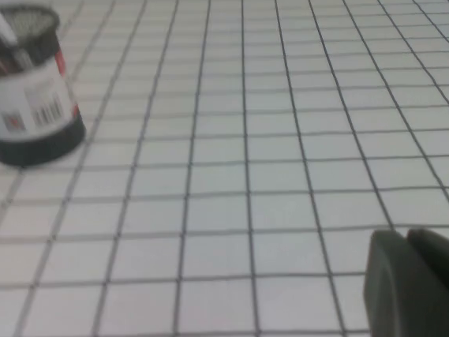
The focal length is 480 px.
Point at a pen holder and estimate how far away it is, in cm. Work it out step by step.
Location: (30, 114)
Edges: (3, 6), (40, 163)
Size in pixels = sqrt((40 - 3)**2 + (163 - 6)**2) = 161 px
True size ~ 13.9 cm
Depth = focal length * true size / size in pixels = 480 * 13.9 / 161 = 41.4 cm
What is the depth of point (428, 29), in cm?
58.3
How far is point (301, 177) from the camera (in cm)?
37.7
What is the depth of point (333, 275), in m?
0.299
